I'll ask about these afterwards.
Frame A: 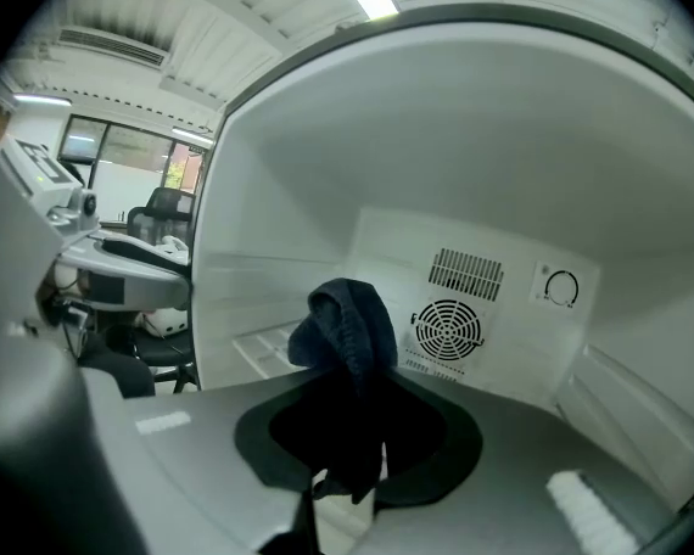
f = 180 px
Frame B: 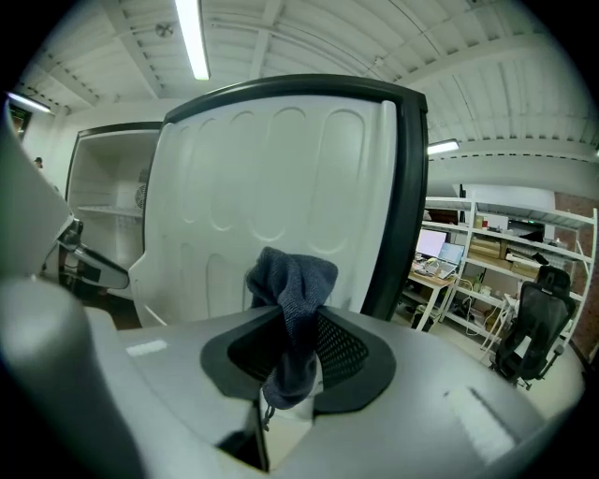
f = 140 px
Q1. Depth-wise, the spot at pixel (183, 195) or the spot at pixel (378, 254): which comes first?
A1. the spot at pixel (378, 254)

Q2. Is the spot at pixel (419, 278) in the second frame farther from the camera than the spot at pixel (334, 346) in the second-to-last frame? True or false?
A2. true

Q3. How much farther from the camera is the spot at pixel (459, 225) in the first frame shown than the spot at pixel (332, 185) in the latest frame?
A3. 7.5 cm

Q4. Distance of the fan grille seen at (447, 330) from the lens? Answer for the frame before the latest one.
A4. ~20.3 cm

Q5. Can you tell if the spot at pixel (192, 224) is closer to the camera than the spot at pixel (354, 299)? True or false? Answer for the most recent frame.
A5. false

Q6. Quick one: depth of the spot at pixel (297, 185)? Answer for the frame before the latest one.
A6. ~17.7 cm

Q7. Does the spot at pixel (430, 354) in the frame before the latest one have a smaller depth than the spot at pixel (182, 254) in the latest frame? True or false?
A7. false

